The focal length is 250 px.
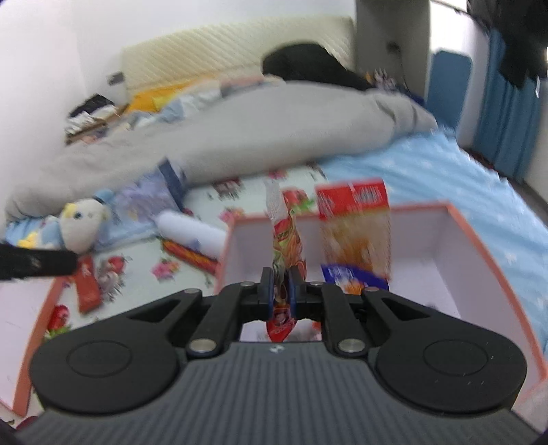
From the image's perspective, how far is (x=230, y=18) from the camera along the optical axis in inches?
57.26

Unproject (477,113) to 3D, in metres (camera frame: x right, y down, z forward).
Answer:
(1.751, -0.864, 1.599)

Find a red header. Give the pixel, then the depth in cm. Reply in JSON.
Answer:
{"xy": [355, 197], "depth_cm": 33.5}

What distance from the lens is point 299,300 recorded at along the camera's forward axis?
9.7 cm

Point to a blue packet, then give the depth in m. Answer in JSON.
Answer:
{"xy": [353, 277], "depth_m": 0.320}

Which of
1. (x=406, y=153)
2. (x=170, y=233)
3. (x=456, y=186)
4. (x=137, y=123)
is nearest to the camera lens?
(x=170, y=233)

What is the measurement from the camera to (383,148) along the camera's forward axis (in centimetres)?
72.6

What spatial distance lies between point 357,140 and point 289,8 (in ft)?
5.006

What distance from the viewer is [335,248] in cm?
34.2

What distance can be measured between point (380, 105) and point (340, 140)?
0.750 feet

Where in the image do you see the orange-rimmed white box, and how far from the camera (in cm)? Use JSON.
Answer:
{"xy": [461, 262], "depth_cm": 29.6}

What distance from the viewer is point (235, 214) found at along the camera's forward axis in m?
0.533

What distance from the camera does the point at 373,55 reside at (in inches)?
65.33

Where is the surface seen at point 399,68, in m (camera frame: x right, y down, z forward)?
(0.967, -1.144, 1.633)

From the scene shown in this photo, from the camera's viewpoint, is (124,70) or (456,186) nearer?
(456,186)

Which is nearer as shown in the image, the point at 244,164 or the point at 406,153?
the point at 244,164

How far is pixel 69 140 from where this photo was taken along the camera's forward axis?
1362 millimetres

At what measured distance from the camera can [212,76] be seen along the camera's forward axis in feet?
5.376

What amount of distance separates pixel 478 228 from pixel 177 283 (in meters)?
0.609

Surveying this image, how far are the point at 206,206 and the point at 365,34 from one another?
6.223 ft
